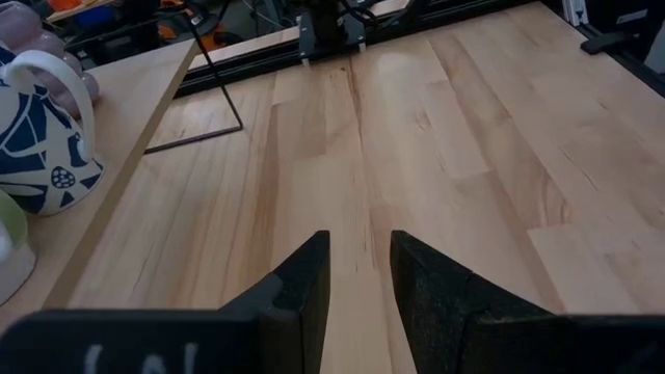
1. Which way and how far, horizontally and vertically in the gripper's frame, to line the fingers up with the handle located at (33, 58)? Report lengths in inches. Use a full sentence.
In the gripper's frame, pointing the fingers straight at the handle located at (33, 58) calls for a shift of 7.7 in to the left and 2.4 in up.
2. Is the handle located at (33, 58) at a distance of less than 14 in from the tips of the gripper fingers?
Yes
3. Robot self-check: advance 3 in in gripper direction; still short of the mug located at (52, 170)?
Yes
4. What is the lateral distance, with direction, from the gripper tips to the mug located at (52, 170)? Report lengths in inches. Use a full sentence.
The left/right displacement of the mug located at (52, 170) relative to the tool tip is 8.2 in to the left.
